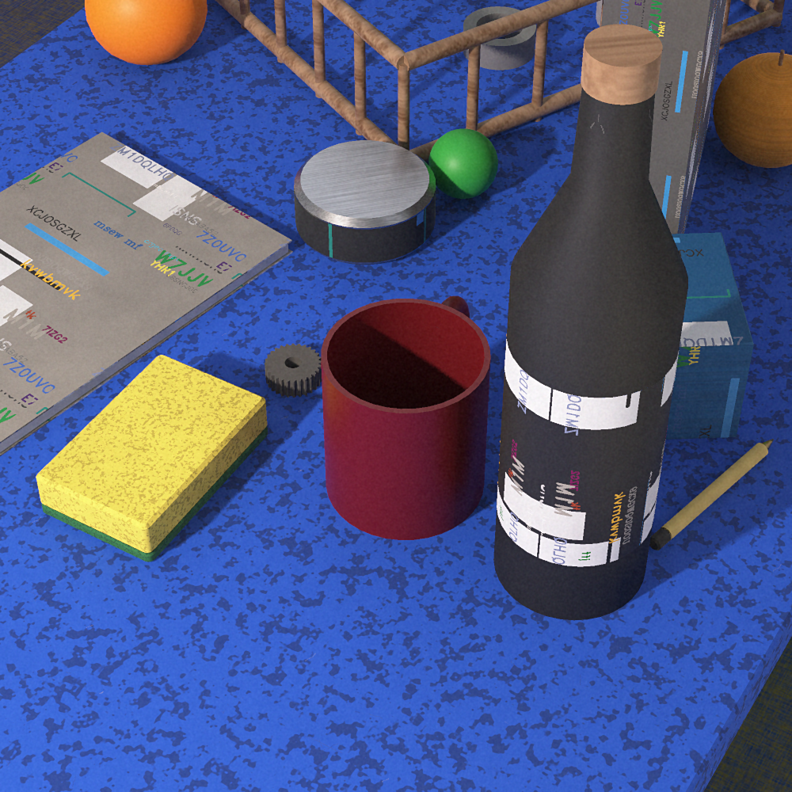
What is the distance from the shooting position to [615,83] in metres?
0.674

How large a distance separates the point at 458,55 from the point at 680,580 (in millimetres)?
478

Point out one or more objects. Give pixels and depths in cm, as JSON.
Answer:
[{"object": "can", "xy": [365, 202], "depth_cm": 104.1}, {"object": "sponge", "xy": [153, 457], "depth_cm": 90.2}]

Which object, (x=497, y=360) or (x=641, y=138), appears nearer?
(x=641, y=138)

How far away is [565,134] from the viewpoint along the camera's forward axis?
3.772ft

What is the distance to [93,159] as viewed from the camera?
111.4cm

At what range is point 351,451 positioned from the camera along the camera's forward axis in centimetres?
86.7

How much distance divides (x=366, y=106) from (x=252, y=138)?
0.077 meters

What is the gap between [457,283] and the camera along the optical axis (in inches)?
41.02

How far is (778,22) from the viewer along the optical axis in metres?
1.237

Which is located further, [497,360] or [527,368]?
[497,360]

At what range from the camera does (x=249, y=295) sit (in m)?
1.034

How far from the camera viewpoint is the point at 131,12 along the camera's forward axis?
1.154 metres

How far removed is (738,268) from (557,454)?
12.40 inches

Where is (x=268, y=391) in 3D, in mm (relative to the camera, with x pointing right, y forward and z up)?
(-70, 976, 2)

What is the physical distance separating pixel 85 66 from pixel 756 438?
53.8 cm

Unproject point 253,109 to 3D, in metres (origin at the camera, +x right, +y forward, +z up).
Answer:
(-0.094, 1.169, 0.189)

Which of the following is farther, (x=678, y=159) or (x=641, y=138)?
(x=678, y=159)
